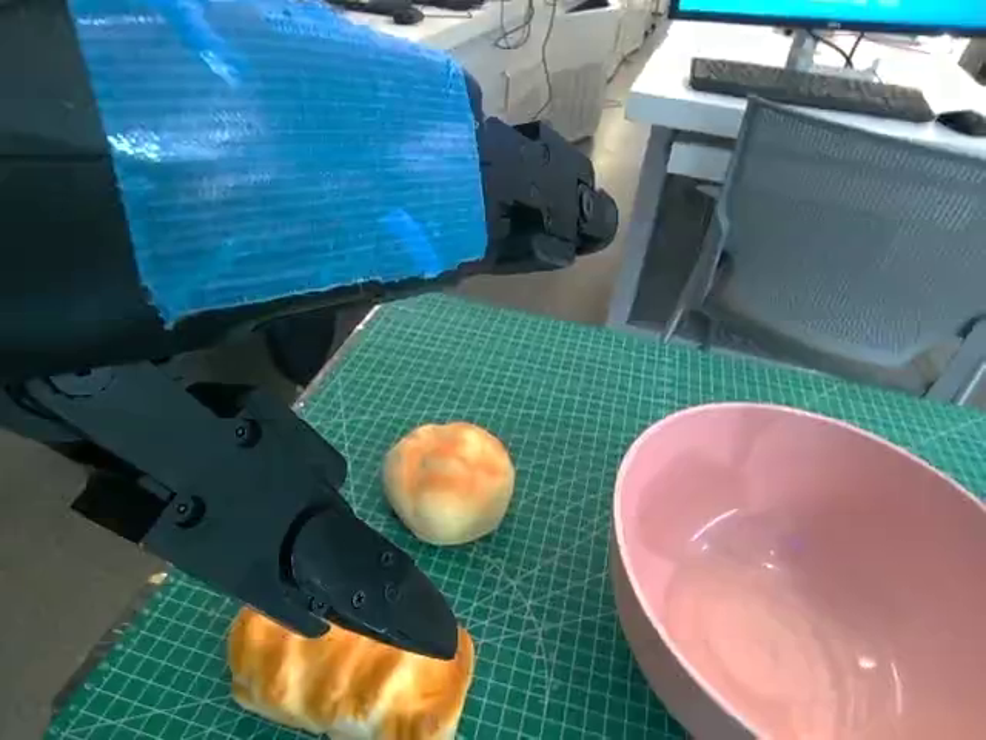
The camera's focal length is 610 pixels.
- Could you tell me the width of the round bun at 450,470 (centimeters)?
- Approximately 7.5 cm.
- Taking depth into account, what's the distance between the pink bowl at 798,569 and the round bun at 450,470 (centimeters)?
- Roughly 20.9 cm.
- For this image, determine the depth of the round bun at 450,470. Report lengths in centimeters.
- 33.9 cm, roughly.
- Where along the depth axis is the pink bowl, counting from the camera (centimeters)?
- Estimated at 34.7 cm.
